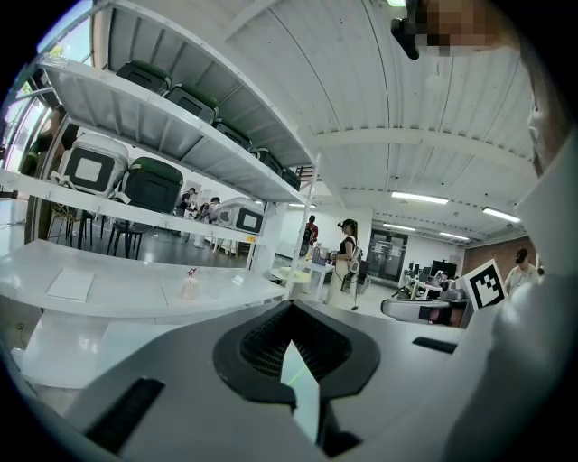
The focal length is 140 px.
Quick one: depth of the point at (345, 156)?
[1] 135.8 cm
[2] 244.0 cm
2
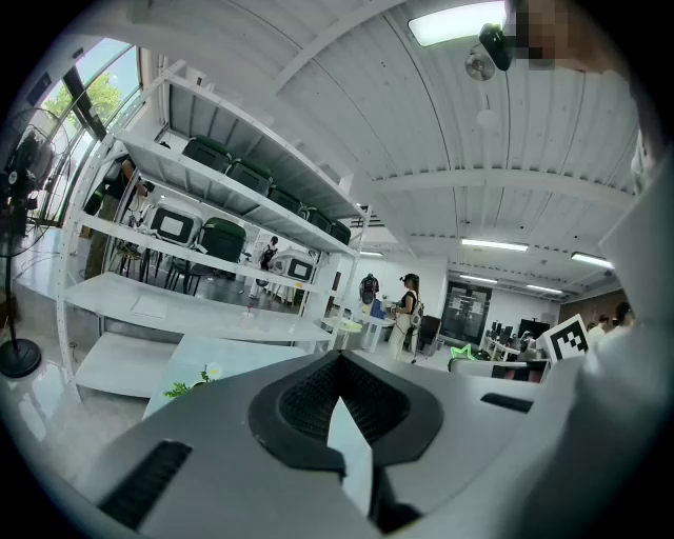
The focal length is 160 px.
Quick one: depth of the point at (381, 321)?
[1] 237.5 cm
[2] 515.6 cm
1
